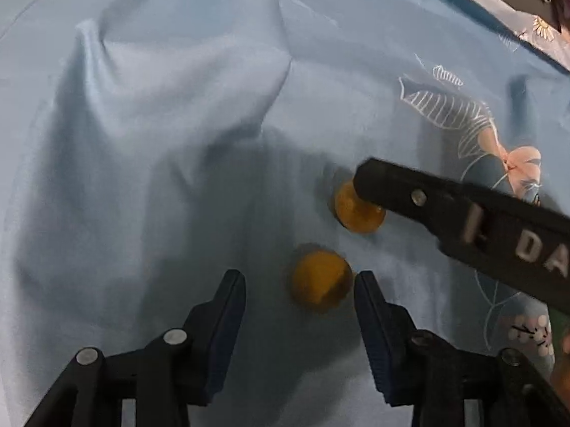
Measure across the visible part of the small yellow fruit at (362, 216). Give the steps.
Actual size ≈ 2.7 cm
Opposite edges: (336, 194), (377, 229)
Apparent size = √((377 − 336)² + (229 − 194)²) = 54 px
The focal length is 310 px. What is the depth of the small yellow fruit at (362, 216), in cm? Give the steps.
Depth = focal length × actual size ÷ apparent size = 310 × 2.7 ÷ 54 = 15.5 cm
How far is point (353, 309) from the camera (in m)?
0.142
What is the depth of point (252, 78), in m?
0.148
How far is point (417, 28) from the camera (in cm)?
31.5
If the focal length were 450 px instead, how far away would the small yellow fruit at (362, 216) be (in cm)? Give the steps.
Depth = focal length × actual size ÷ apparent size = 450 × 2.7 ÷ 54 = 22.5 cm
